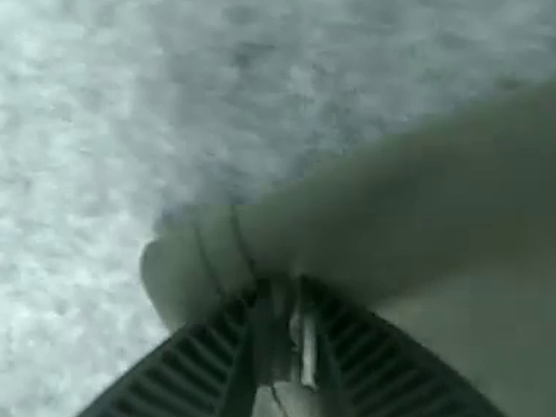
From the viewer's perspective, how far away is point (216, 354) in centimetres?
10.9

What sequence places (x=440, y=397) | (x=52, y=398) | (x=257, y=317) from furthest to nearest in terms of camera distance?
1. (x=52, y=398)
2. (x=257, y=317)
3. (x=440, y=397)

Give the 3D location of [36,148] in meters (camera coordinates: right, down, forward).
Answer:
(-0.044, -0.011, 0.125)

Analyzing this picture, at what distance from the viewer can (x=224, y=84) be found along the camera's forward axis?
11.8cm

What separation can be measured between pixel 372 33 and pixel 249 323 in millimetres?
54

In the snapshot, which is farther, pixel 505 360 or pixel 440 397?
pixel 505 360

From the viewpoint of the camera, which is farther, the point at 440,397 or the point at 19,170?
the point at 19,170

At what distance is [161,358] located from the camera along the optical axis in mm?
107

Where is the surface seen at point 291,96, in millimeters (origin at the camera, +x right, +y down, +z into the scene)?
(2, -20, 117)

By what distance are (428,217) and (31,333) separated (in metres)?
0.081

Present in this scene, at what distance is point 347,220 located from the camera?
116 millimetres

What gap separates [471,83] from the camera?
0.113 m

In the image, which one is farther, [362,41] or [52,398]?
[52,398]

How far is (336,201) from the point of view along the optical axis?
0.378 ft

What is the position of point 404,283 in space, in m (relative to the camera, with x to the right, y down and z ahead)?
(0.023, 0.014, 0.119)

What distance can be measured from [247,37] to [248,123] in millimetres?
15

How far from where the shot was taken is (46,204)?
5.03 inches

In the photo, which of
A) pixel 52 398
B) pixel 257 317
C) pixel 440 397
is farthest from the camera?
pixel 52 398

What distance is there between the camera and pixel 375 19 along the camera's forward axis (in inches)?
4.40

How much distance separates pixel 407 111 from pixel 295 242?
31mm

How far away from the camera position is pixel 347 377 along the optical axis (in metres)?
0.102

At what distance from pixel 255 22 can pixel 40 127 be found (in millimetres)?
44

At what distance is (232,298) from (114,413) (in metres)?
0.032
